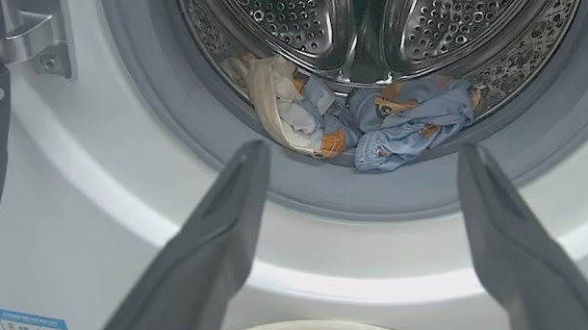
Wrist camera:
[request] Can you tell how far the point at (396, 126) is from the camera in cm? Round it. Return JSON.
[reply] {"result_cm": 40}
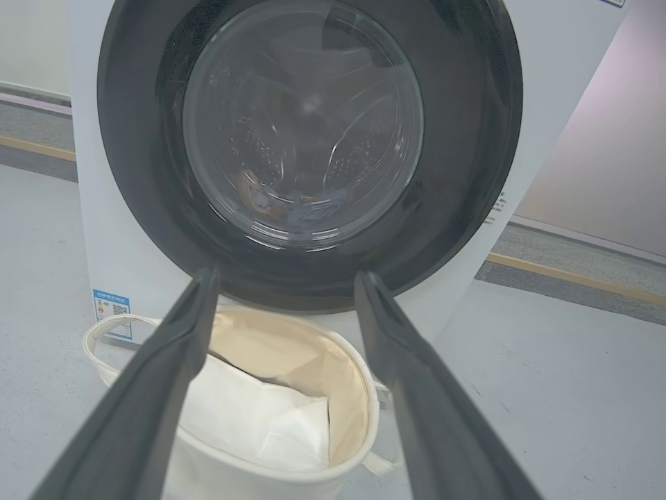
[request] Can you tell how far the point at (191, 213) is from the camera in cm? Round it. Return JSON.
[reply] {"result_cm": 45}
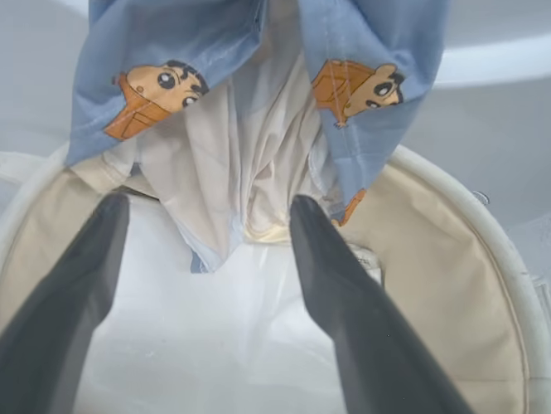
[request] Can you tell how far the point at (306, 168) is from the camera in cm? Round it. Return JSON.
[reply] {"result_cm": 29}
